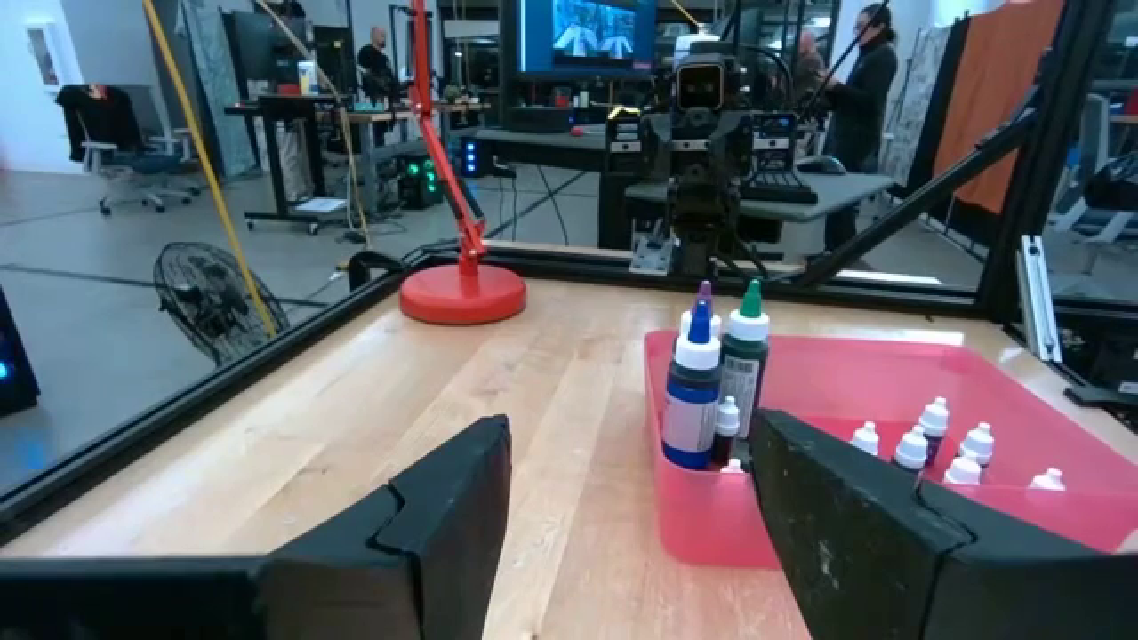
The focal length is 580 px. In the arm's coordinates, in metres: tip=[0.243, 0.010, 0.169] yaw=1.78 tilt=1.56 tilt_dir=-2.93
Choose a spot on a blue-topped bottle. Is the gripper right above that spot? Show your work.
Blue-topped bottle: at (694, 384)
Spot straight below the gripper: below the picture
Error right in the picture ≈ 0.069 m
Error up in the picture ≈ 0.231 m
Picture right, in the arm's axes = (cos(yaw), sin(yaw)) = (cos(1.78), sin(1.78)) = (-0.208, 0.978)
Picture up, in the arm's axes = (-sin(yaw), cos(yaw)) = (-0.978, -0.208)
Move = error right * picture right + error up * picture up = 0.069 * (-0.208, 0.978) + 0.231 * (-0.978, -0.208) = (-0.240, 0.019) m
Target = tip + move = (0.243, 0.010) + (-0.240, 0.019) = (0.003, 0.029) m
Length of the move = sqrt((-0.240)^2 + 0.019^2) = 0.241 m
Lined up (within 0.02 m)? 0.241 >= 0.02, so no
